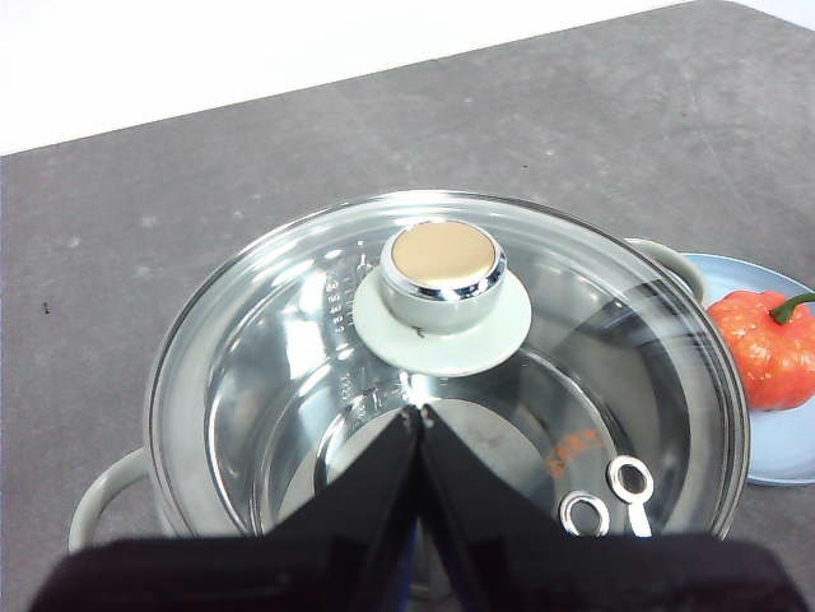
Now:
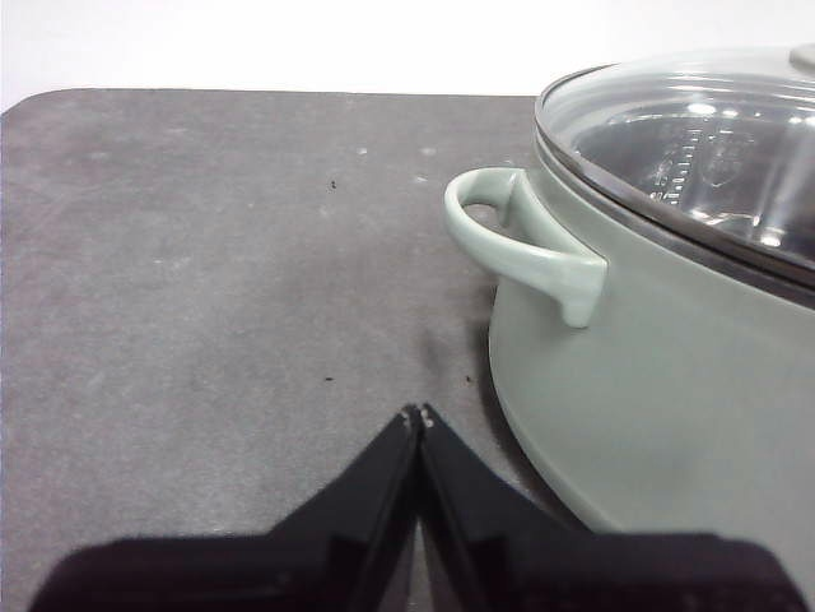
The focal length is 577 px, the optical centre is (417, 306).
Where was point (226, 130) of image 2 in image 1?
out of view
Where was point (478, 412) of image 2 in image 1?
hidden
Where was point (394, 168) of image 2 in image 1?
[118, 270]
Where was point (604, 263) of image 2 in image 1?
hidden
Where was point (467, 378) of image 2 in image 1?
hidden
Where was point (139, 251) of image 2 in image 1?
out of view
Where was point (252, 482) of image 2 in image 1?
out of view
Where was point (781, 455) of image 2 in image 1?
out of view
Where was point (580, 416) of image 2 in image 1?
out of view
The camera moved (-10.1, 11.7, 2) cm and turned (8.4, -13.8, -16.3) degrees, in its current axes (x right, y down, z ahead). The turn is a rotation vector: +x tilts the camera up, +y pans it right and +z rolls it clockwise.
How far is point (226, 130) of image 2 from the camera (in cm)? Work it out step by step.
In image 1: out of view, so can't triangulate
Estimated depth ≈ 58.9 cm
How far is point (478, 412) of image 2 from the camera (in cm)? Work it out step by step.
In image 1: hidden, so can't triangulate
Estimated depth ≈ 28.3 cm
